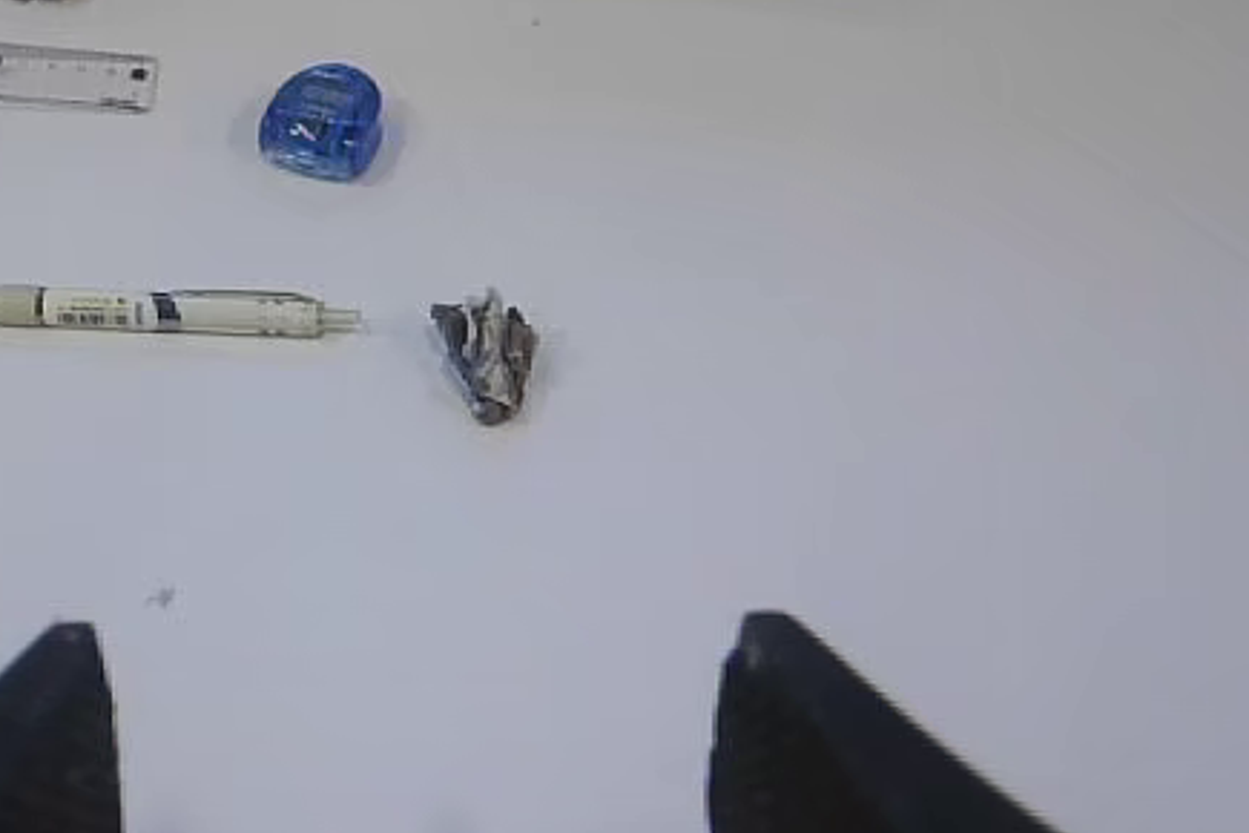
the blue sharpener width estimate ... 0.038 m.
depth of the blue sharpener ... 0.455 m.
